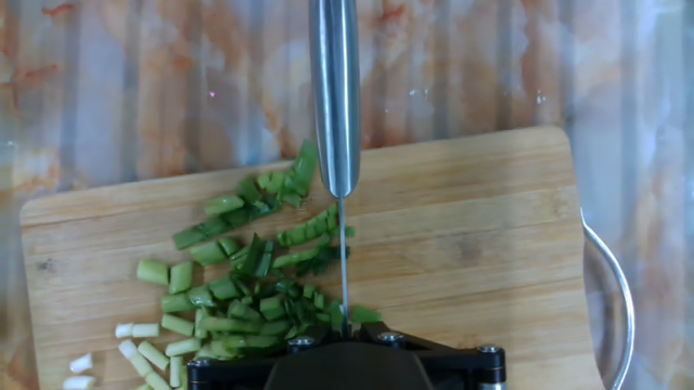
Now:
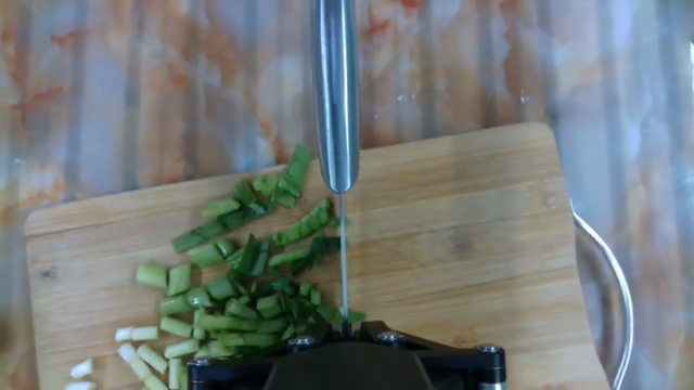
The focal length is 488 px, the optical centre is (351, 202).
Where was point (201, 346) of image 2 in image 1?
[202, 345]
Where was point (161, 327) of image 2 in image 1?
[162, 325]
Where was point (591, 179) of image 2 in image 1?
[603, 186]
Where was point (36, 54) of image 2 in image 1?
[26, 29]
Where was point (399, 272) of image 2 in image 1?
[405, 276]
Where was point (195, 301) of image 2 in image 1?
[197, 301]
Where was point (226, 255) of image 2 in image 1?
[229, 253]
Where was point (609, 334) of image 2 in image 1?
[609, 342]
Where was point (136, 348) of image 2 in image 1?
[136, 345]
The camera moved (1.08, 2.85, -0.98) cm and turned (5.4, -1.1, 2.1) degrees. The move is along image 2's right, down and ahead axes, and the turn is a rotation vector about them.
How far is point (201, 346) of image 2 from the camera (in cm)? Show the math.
Same point in image 1: (202, 345)
Lens distortion: small
Corrected for the turn = (202, 345) rotated by (-5.4, 1.1, -2.1) degrees = (214, 401)
Shift in y = 401 - 346 = 55 px
Pixels from centre = 401 - 202 = 199 px
Depth = (focal length * move down - pixels from centre * move ahead) / shift = (488 * 2.85 - 199 * (-0.98)) / 55 = (1390.8 - (-195.02)) / 55 = 1585.82 / 55 = 28.8 cm
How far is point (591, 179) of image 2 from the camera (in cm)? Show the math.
Same point in image 1: (603, 186)
Lens distortion: small
Corrected for the turn = (603, 186) rotated by (-5.4, 1.1, -2.1) degrees = (615, 223)
Shift in y = 223 - 179 = 44 px
Pixels from centre = 223 - 202 = 21 px
Depth = (focal length * move down - pixels from centre * move ahead) / shift = (488 * 2.85 - 21 * (-0.98)) / 44 = (1390.8 - (-20.58)) / 44 = 1411.38 / 44 = 32.1 cm
